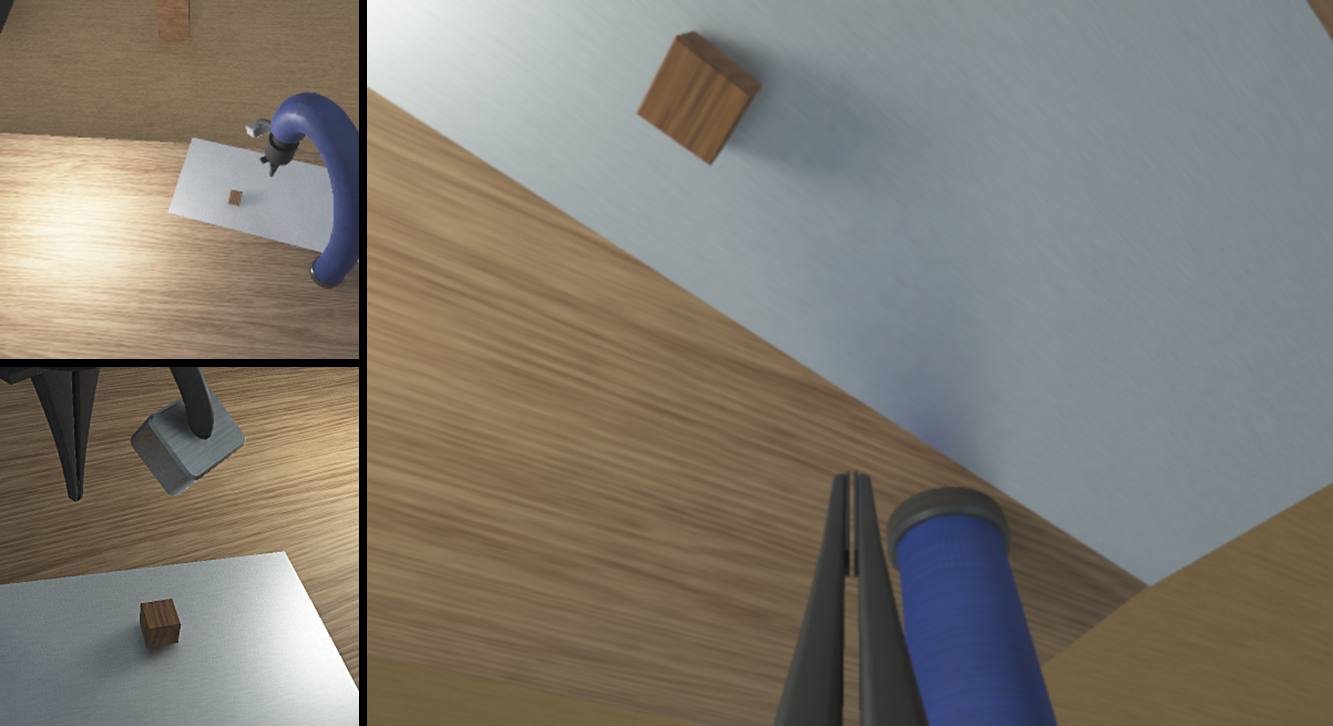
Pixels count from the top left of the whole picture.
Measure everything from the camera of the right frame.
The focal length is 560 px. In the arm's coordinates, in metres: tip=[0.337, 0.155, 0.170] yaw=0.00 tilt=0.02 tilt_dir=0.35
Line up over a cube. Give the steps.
Cube: pixel (698, 95)
Spot straight below the gripper: (844, 194)
Offset right in the picture ≈ -0.058 m
Offset up in the picture ≈ 0.050 m
Picture right, in the arm's axes = (cos(yaw), sin(yaw)) = (cos(0.00), sin(0.00)) = (1.000, 0.000)
Picture up, in the arm's axes = (-sin(yaw), cos(yaw)) = (0.000, 1.000)
Move = offset right × picture right + offset up × picture up = -0.058 × (1.000, 0.000) + 0.050 × (0.000, 1.000) = (-0.058, 0.050) m
New position = tip + move = (0.337, 0.155) + (-0.058, 0.050) = (0.279, 0.205) m
Length of the move = √((-0.058)² + 0.050²) = 0.077 m
Lined up already (within 0.02 m)? 0.077 ≥ 0.02, so no
